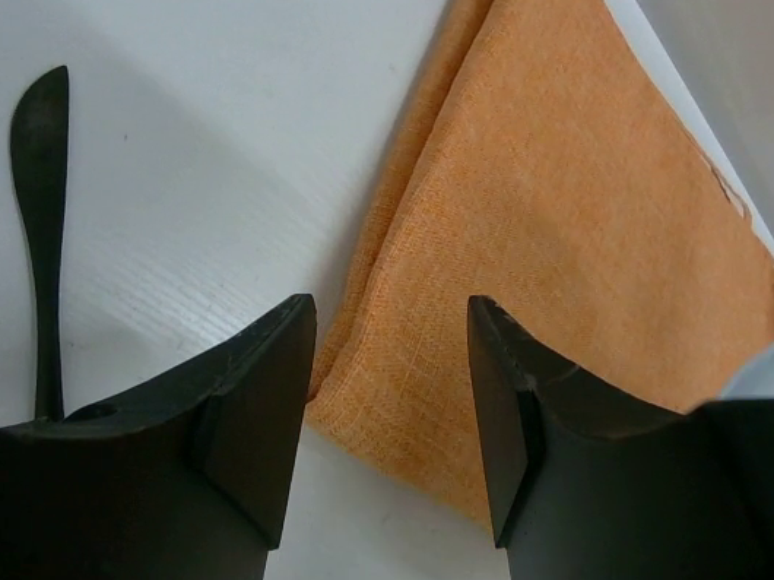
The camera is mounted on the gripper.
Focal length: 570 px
Question for the scene: gripper goes 9 cm ahead in its facing direction — is the thin black utensil handle located at (40, 120) still beyond it?
[1] No [2] Yes
Answer:
1
Work out how far left or right the thin black utensil handle located at (40, 120) is from the claw.
[1] left by 11.3 cm [2] right by 11.3 cm
Answer:
1
